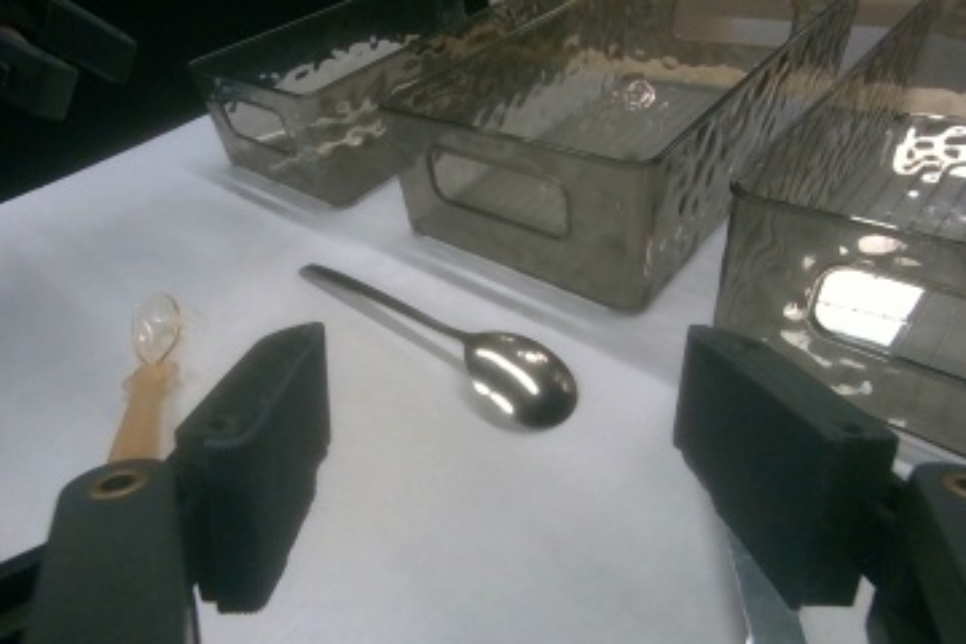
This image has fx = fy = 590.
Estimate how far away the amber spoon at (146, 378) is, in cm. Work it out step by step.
Physical size ≈ 2.1 cm
Edge pixels: (129, 375), (172, 383)
Size in the image = √((172 - 129)² + (383 - 375)²) = 44 px
Depth = focal length · physical size / size in the image = 590 · 2.1 / 44 = 28.2 cm
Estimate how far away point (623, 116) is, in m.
0.415
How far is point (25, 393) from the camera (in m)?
0.293
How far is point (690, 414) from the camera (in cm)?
9.7
